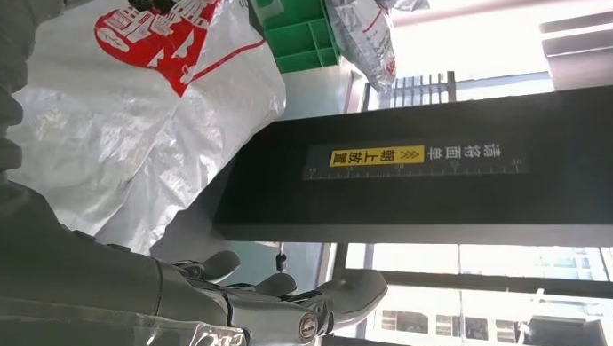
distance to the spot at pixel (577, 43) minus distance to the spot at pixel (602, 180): 2953 mm
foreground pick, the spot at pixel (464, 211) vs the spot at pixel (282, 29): the spot at pixel (464, 211)
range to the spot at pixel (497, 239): 327 mm
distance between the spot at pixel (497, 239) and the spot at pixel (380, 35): 347 mm
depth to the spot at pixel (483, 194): 326 mm
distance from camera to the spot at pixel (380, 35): 559 mm
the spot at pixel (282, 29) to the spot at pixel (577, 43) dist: 3582 mm
